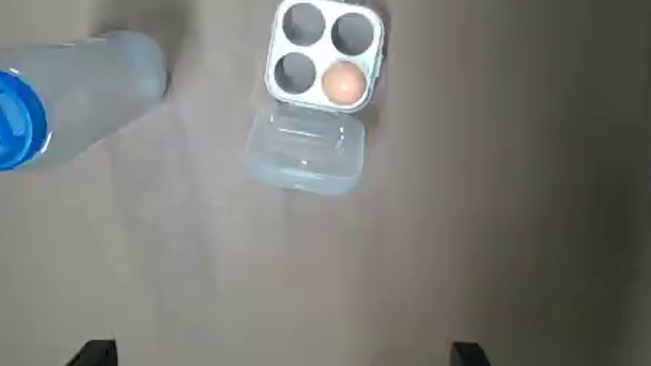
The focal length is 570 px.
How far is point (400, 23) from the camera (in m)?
0.56
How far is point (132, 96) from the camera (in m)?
0.49
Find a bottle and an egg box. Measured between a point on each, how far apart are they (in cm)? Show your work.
Bottle: at (32, 105), depth: about 35.4 cm
Egg box: at (317, 32), depth: about 55.1 cm
Gap across the image: about 20.2 cm
Depth gap = 55.1 - 35.4 = 19.7 cm
Straight-line distance = sqrt(gap across the image^2 + depth gap^2) = sqrt(20.2^2 + 19.7^2) = 28.2 cm
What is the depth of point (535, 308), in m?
0.64
